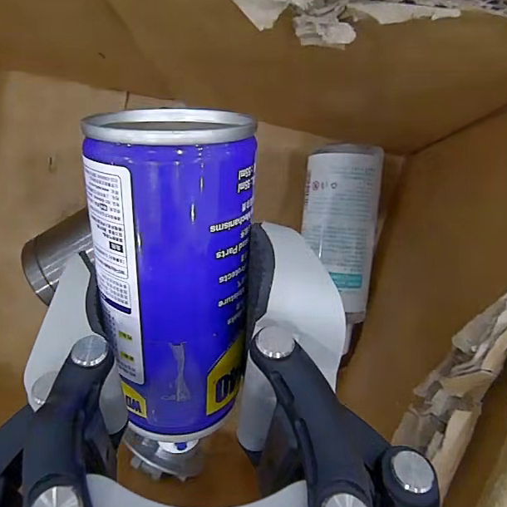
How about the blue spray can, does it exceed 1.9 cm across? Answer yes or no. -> yes
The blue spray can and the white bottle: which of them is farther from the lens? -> white bottle
